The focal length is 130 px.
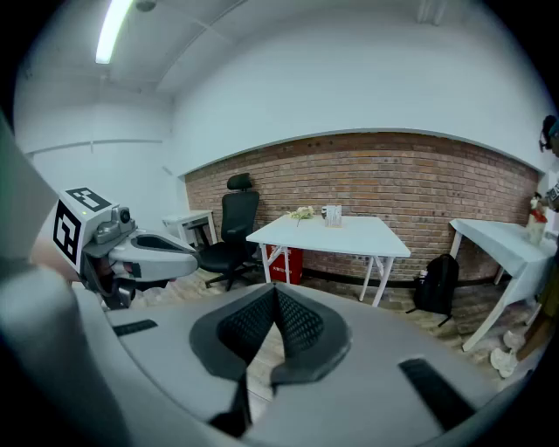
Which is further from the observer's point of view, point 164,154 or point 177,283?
point 164,154

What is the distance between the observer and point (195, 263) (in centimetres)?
14.9

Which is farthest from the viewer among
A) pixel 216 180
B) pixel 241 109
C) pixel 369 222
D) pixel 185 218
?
pixel 216 180

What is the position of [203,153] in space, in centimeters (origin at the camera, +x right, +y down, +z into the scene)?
(-103.1, -92.4, 152.9)

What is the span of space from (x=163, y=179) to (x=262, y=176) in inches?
76.79

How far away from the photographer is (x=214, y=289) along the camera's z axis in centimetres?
126.0

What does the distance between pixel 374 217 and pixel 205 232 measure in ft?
7.54

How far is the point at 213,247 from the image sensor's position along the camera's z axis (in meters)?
1.28

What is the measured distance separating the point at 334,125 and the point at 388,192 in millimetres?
688

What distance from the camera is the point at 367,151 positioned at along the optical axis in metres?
0.88

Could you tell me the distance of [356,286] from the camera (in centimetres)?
115.3

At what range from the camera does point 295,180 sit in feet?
4.02

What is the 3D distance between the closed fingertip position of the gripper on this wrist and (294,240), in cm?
54.1

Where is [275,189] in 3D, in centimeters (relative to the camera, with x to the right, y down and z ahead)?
(-3.9, -33.6, 134.3)

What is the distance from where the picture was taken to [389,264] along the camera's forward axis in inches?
20.63

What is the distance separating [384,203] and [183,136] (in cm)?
283.4

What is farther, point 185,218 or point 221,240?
point 221,240

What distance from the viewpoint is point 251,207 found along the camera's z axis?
132.1cm

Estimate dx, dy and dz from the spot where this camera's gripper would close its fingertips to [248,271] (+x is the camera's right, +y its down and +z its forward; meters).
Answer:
(-0.359, 0.537, 1.385)

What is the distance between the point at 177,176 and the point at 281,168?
2.04 meters

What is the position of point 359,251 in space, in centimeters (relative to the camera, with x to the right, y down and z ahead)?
(32.0, 12.2, 47.4)

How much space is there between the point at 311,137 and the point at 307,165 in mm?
259

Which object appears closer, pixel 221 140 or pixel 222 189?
pixel 221 140

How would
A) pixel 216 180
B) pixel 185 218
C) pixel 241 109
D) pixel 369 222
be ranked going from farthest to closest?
1. pixel 216 180
2. pixel 185 218
3. pixel 241 109
4. pixel 369 222

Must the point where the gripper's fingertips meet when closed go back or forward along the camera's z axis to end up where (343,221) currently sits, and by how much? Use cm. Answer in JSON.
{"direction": "forward", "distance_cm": 77.0}

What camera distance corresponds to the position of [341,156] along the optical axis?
98.8cm

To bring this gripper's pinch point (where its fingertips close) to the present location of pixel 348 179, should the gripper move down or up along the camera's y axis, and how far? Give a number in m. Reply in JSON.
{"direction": "up", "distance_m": 0.407}
